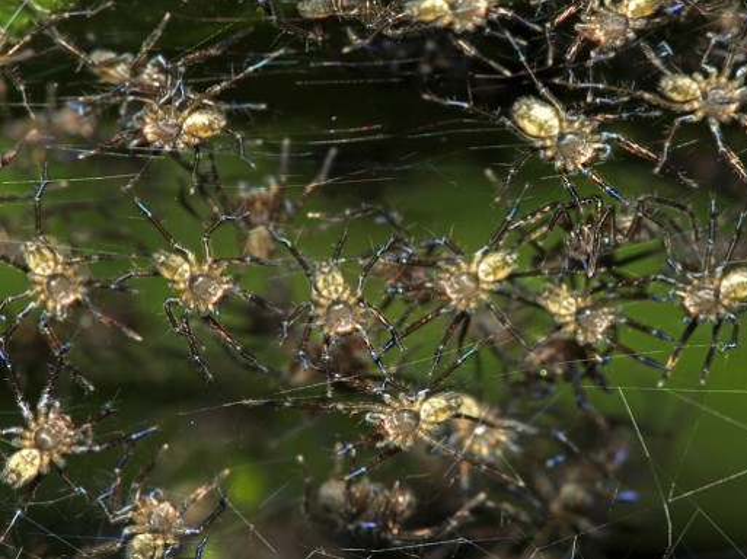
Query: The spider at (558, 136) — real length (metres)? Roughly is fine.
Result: 0.01 m
